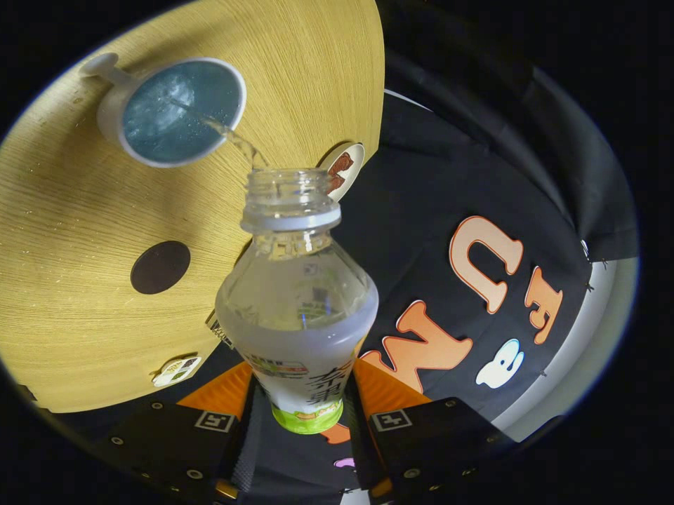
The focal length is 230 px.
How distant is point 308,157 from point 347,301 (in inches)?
18.06

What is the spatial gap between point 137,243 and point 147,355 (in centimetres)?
43.0

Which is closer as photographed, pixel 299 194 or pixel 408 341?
pixel 299 194

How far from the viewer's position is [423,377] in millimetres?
587

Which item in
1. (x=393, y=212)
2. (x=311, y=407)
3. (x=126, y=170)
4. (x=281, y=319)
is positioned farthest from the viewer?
(x=393, y=212)

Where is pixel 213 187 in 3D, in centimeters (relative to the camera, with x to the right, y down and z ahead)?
(-17.7, -11.3, 29.1)

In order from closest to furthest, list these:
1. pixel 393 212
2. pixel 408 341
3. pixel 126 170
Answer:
pixel 126 170 → pixel 408 341 → pixel 393 212

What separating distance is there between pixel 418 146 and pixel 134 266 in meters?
0.972

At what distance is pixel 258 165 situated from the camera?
13.45 inches

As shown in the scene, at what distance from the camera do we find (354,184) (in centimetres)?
74.9

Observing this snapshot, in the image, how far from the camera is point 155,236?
242 mm

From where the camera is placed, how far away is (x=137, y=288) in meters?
0.258

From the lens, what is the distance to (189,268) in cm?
36.4

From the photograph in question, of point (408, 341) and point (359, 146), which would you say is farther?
point (408, 341)

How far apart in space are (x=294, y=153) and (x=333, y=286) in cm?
41.0

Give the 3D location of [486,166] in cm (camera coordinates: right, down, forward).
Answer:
(61.7, -39.8, 72.4)

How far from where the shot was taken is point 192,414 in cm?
5.4

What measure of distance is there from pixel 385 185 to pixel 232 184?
0.556m

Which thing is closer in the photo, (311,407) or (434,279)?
(311,407)

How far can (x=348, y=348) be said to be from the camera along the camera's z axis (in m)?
0.074

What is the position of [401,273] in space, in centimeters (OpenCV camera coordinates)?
(19.3, 6.9, 66.8)

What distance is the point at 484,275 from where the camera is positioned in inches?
25.89

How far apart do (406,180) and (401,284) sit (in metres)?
0.409
